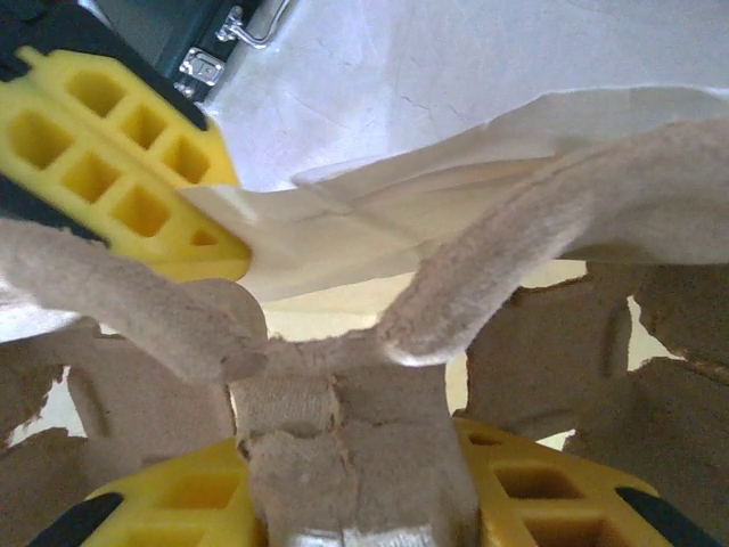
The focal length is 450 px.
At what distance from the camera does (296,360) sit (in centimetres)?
6.0

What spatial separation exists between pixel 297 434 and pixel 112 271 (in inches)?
1.33

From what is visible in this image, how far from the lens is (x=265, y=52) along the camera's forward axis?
44.4cm

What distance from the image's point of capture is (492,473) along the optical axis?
0.223ft

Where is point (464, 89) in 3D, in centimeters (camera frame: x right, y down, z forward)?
(7.9, -14.0, 33.6)

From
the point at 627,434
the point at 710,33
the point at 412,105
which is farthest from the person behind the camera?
the point at 412,105

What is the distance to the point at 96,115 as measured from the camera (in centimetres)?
9.9

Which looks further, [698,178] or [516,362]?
[516,362]

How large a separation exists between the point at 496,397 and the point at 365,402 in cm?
4.7

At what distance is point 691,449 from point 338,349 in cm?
9.4

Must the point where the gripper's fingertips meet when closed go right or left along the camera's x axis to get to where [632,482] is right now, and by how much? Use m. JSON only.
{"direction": "right", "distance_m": 0.038}

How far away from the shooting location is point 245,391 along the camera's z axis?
0.061 m

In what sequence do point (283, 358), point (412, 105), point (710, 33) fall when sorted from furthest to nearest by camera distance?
point (412, 105), point (710, 33), point (283, 358)

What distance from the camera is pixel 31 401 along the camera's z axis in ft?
0.343

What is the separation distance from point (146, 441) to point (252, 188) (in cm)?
37.4

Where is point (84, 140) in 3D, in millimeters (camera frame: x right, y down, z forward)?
(-60, -29, 96)

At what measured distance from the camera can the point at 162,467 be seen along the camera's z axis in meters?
0.070

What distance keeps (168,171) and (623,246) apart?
0.100 meters

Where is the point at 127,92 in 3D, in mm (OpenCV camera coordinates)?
(-55, -43, 105)

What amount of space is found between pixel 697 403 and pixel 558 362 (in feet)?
0.113

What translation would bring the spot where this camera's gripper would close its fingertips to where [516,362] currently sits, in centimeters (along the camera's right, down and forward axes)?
(3.2, -1.6, 0.3)

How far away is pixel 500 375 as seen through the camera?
95 millimetres

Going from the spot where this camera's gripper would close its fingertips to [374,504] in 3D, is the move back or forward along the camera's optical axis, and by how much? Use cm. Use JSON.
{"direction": "back", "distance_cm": 3.6}

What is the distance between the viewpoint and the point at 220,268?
0.114m

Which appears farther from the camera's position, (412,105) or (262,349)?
(412,105)

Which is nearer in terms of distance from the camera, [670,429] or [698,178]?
[698,178]

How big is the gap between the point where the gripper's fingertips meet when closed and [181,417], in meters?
0.044
